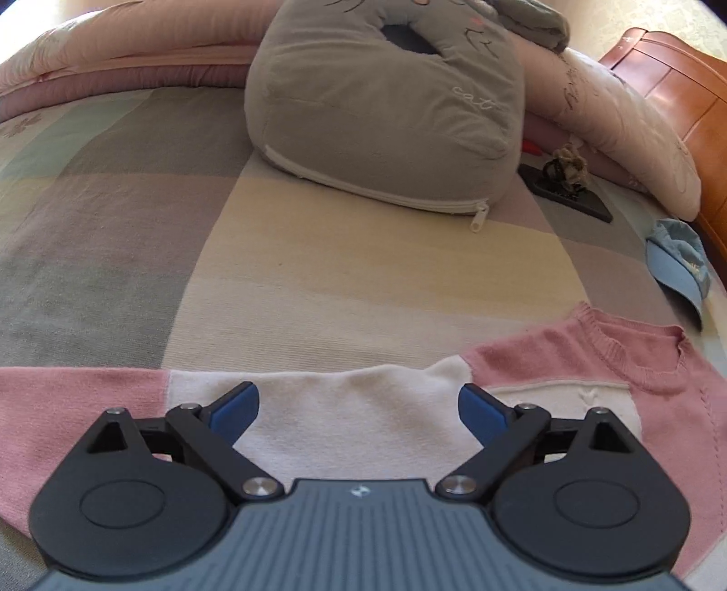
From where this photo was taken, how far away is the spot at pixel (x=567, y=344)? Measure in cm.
23 centimetres
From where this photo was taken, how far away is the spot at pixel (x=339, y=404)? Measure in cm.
18 centimetres
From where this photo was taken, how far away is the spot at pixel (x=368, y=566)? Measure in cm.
4 centimetres
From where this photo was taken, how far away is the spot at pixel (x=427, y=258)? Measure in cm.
27 centimetres
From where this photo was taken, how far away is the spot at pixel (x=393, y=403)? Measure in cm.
18 centimetres
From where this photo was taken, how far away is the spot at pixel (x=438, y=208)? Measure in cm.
30 centimetres
